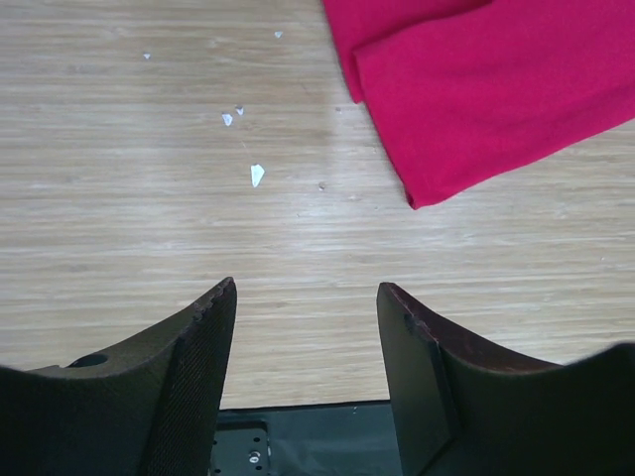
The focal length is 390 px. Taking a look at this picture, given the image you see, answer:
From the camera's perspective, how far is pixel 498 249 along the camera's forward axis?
31.8 cm

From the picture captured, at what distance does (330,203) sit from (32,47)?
0.209 m

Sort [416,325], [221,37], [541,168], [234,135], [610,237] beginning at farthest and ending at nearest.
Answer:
1. [610,237]
2. [541,168]
3. [234,135]
4. [221,37]
5. [416,325]

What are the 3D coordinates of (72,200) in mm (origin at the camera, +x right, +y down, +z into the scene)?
(-171, -27, 269)

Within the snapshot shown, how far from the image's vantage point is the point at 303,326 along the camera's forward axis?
33.1 cm

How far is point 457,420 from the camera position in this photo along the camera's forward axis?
7.0 centimetres

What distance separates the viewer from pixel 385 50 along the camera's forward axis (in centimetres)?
24.3

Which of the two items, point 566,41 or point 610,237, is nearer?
point 566,41

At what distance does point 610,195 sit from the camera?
1.008ft

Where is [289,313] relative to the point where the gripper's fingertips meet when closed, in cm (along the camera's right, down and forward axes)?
(-2.1, 4.3, 17.5)

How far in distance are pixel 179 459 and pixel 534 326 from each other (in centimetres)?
35.7

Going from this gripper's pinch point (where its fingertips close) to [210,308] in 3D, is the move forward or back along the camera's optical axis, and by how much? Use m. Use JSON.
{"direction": "back", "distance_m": 0.038}

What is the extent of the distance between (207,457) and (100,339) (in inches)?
10.16

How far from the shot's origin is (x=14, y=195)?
0.264 metres

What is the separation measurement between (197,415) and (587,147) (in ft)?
1.058

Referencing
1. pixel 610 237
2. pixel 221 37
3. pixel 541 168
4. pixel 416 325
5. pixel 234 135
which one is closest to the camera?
pixel 416 325

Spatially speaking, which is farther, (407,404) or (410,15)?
(410,15)

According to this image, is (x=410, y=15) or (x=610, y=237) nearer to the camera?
(x=410, y=15)

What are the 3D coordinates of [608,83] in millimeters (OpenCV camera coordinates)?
(199, -107, 264)

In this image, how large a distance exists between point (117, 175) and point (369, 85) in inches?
7.08

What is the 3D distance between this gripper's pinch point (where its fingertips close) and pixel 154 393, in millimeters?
85

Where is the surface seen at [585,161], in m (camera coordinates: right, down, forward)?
(0.204, -0.060, 0.293)

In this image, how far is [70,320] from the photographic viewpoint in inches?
12.10

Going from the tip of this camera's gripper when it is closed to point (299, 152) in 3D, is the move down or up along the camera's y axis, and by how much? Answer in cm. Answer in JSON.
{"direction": "up", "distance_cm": 7.9}

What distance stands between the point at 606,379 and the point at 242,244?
0.270m

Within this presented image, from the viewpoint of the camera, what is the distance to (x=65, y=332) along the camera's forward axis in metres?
0.311

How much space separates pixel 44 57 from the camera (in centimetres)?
23.3
